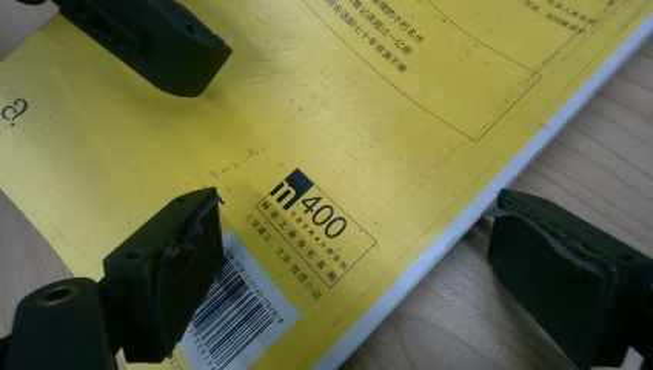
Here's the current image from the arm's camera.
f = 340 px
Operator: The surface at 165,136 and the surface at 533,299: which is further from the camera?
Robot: The surface at 165,136.
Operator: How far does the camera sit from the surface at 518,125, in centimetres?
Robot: 10.5 centimeters.
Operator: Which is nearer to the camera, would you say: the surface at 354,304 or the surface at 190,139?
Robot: The surface at 354,304.
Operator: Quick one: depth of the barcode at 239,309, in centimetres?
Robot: 9.7 centimeters.
